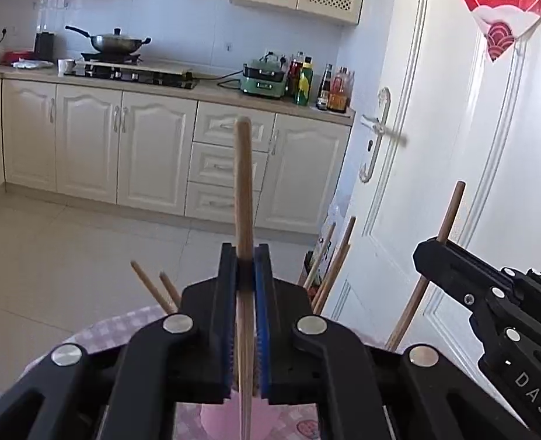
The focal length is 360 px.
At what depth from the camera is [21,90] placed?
156.7cm

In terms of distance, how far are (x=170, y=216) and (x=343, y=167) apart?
39.31 inches

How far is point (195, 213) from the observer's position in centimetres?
201.0

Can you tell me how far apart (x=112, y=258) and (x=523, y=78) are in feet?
5.605

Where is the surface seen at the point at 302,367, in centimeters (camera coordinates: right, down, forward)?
(0.7, 3.3, 7.5)

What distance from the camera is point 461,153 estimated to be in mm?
589

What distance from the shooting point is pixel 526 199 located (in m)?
0.449

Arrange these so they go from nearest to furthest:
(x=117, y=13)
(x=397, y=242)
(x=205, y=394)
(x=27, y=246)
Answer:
(x=205, y=394), (x=397, y=242), (x=27, y=246), (x=117, y=13)

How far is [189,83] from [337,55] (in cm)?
97.4

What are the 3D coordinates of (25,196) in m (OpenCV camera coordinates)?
(-1.518, -0.096, 1.869)

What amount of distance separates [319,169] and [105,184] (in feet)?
3.935

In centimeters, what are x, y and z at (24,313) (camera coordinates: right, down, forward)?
(-95.7, 41.4, 115.7)

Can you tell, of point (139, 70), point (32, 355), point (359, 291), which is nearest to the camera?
point (359, 291)

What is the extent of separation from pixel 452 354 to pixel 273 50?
204.5 centimetres

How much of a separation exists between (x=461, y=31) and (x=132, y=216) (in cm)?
188.5

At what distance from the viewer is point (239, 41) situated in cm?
205.6

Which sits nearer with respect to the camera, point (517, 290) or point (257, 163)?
point (517, 290)

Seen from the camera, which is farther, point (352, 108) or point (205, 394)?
point (352, 108)

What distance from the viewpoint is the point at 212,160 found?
186.2cm

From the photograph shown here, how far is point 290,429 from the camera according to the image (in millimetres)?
358

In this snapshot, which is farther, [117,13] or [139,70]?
[117,13]

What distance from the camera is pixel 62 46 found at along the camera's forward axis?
191.8 cm

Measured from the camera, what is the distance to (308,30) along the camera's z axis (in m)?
2.042
